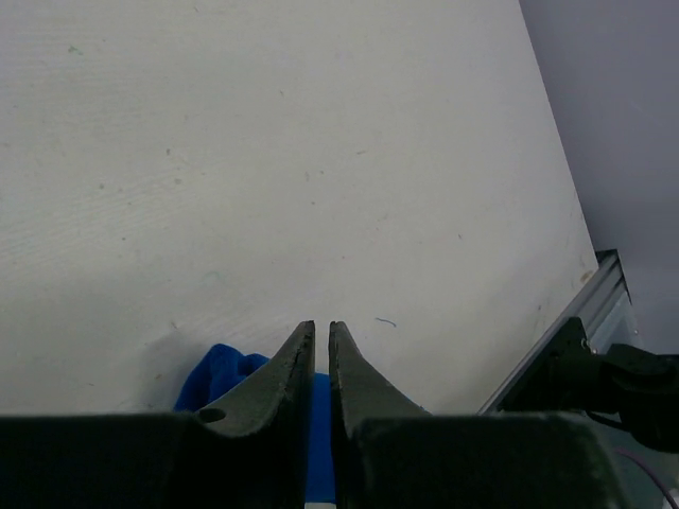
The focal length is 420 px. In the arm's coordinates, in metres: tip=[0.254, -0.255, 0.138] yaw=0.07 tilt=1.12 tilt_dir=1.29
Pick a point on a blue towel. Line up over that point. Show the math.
Blue towel: pixel (225, 366)
Spot straight below the gripper: (203, 326)
Offset right in the picture ~ 0.006 m
Offset up in the picture ~ -0.023 m
Picture right, in the arm's axes = (cos(yaw), sin(yaw)) = (cos(0.07), sin(0.07)) = (0.998, 0.070)
Picture up, in the arm's axes = (-sin(yaw), cos(yaw)) = (-0.070, 0.998)
Move = offset right * picture right + offset up * picture up = 0.006 * (0.998, 0.070) + (-0.023) * (-0.070, 0.998) = (0.008, -0.023) m
New position = tip + move = (0.254, -0.255) + (0.008, -0.023) = (0.262, -0.278) m
Length of the move = sqrt(0.008**2 + (-0.023)**2) = 0.024 m
Lined up before the move (within 0.02 m)? 0.024 >= 0.02, so no
